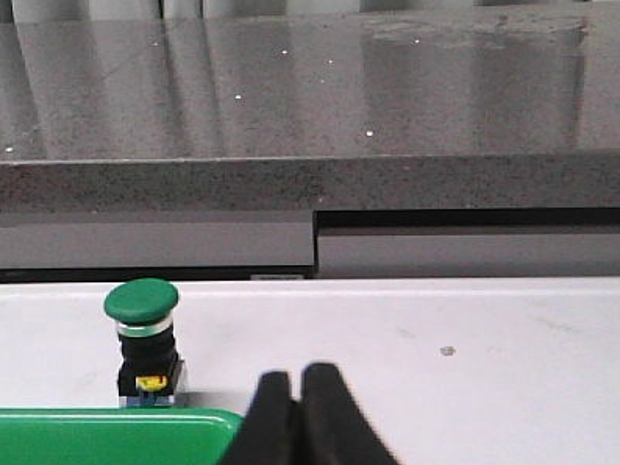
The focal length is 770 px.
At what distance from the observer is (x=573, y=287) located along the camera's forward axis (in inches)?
21.22

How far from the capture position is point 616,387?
0.440 m

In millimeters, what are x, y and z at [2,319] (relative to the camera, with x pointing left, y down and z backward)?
(213, 60, -532)

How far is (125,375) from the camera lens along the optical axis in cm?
40.1

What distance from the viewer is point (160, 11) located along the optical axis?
3.393ft

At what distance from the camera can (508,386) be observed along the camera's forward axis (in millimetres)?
443

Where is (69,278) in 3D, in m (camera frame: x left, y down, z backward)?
(0.184, 0.035, -0.586)

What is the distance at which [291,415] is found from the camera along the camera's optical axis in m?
0.096

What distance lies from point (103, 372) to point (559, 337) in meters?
0.282

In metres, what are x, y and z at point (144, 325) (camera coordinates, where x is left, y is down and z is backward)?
(0.084, 0.047, -0.389)

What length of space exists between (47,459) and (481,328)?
0.270m

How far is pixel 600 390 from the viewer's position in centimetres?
43.7

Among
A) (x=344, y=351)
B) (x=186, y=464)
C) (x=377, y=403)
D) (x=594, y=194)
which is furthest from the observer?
(x=594, y=194)

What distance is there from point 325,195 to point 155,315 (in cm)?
17.9

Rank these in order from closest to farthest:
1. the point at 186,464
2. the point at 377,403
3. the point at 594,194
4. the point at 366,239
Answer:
the point at 186,464 → the point at 377,403 → the point at 594,194 → the point at 366,239

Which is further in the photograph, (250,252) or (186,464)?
(250,252)

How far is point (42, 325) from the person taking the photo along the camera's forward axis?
1.712ft

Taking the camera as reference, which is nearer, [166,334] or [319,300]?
[166,334]

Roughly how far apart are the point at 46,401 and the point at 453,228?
0.294 meters

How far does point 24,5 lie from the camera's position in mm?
1017

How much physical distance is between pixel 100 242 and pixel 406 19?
0.552 metres

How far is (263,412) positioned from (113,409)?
0.316m
